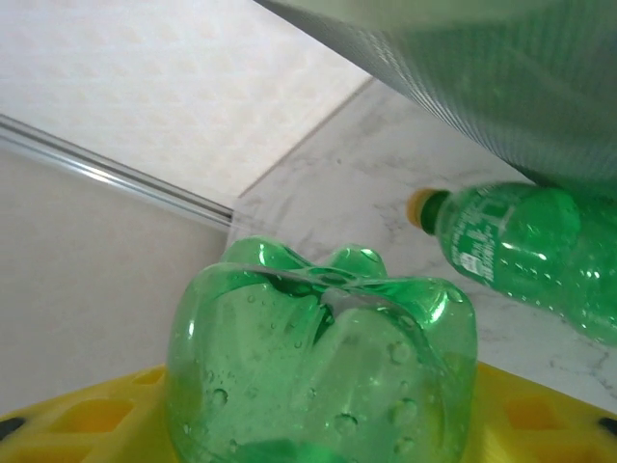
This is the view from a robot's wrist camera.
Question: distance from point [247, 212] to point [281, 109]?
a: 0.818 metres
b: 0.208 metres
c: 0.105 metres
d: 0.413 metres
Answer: b

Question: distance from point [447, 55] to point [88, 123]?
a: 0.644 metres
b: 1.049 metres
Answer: a

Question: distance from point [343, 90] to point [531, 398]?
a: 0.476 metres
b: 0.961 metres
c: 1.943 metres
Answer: a

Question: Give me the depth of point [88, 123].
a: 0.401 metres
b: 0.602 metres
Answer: b

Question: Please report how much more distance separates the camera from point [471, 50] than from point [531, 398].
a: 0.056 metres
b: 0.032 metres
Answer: b

